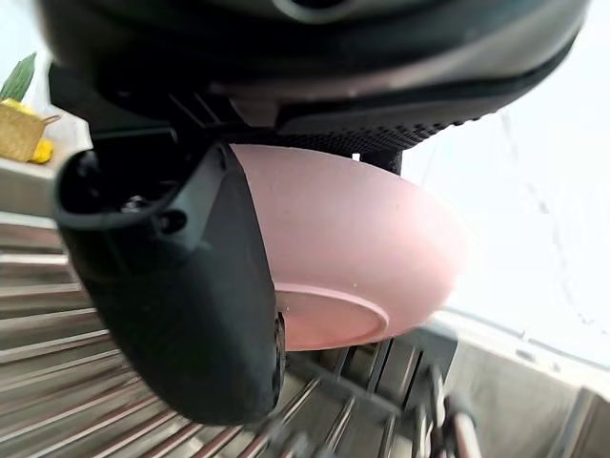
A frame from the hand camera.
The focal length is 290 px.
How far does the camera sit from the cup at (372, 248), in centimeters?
8.5 cm

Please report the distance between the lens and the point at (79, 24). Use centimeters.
4.0 cm

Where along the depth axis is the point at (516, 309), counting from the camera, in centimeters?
32.1 cm

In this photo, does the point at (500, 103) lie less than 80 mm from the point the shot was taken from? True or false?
true

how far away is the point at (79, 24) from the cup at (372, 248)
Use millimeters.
76 mm

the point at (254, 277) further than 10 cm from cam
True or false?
false

